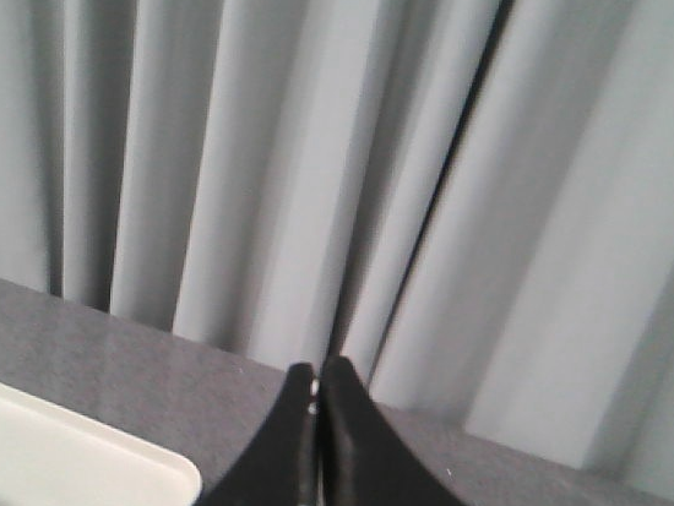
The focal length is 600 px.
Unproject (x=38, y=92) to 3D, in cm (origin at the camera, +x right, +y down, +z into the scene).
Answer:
(-33.7, -18.2, 67.3)

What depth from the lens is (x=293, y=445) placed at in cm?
8.2

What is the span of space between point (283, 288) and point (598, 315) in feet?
1.09

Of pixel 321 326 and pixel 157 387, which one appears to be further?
pixel 321 326

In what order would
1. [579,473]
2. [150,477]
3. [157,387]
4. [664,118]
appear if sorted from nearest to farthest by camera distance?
1. [150,477]
2. [664,118]
3. [157,387]
4. [579,473]

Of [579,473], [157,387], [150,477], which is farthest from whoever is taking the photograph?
[579,473]

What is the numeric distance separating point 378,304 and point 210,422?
0.21 metres

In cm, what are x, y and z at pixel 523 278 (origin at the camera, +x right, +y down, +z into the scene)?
(20.2, 2.8, 66.5)

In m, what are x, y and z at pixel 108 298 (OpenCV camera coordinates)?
(-0.294, 0.058, 0.771)

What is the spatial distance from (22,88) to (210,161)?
23.3 centimetres

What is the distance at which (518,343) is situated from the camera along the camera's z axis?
681mm

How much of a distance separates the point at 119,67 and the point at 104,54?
22 millimetres

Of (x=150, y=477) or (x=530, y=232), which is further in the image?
(x=530, y=232)

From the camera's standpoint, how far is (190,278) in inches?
27.36

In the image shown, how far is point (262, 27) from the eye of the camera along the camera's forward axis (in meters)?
0.60

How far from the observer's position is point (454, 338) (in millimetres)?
675

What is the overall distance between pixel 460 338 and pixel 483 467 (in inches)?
5.24

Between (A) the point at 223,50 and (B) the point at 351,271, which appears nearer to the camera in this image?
(A) the point at 223,50

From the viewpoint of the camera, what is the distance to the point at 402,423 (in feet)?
2.18

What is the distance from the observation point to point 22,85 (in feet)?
2.17

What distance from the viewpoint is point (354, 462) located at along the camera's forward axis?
0.08 m

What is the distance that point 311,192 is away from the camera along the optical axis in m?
0.64

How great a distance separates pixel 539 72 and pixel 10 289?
2.099 feet
